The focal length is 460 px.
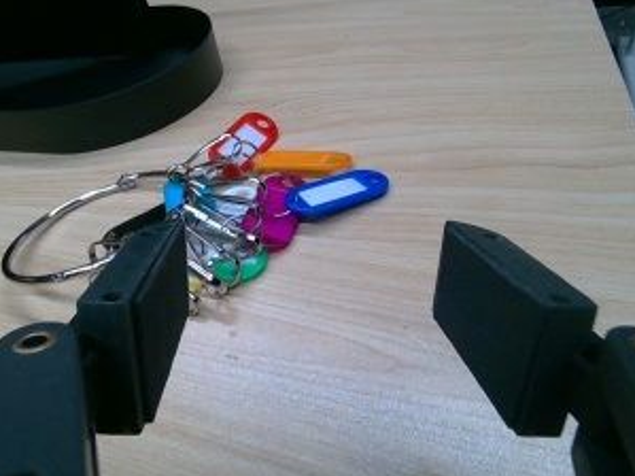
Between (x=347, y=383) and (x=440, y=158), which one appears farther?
(x=440, y=158)

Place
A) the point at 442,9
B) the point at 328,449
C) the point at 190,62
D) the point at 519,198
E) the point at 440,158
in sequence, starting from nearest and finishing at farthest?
the point at 328,449
the point at 519,198
the point at 440,158
the point at 190,62
the point at 442,9

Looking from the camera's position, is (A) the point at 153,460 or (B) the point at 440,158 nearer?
(A) the point at 153,460

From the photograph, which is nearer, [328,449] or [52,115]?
[328,449]

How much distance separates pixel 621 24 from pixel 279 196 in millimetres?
1919

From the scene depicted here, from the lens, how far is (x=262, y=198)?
186 millimetres

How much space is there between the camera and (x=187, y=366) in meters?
0.15

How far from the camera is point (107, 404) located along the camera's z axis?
0.07 meters

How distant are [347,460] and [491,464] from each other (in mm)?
37

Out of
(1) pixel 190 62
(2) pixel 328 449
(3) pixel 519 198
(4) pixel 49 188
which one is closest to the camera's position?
(2) pixel 328 449

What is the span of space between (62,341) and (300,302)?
10.6cm

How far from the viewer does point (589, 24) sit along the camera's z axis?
29.7 centimetres

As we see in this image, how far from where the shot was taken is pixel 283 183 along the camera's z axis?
0.21m

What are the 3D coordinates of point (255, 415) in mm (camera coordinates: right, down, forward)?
(-18, 53, 136)

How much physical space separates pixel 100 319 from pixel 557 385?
0.07m

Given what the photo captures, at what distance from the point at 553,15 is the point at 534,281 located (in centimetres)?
30.3

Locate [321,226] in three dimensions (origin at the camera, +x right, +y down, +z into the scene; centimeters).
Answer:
(0.1, -0.5, 19.1)

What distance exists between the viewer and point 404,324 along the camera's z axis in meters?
0.15

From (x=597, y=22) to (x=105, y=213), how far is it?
12.16 inches

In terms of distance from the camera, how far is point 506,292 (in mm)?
79

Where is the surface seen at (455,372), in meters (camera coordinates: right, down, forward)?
(0.040, 0.040, 0.140)

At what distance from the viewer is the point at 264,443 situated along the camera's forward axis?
0.13 meters

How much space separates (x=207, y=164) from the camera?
0.693 ft
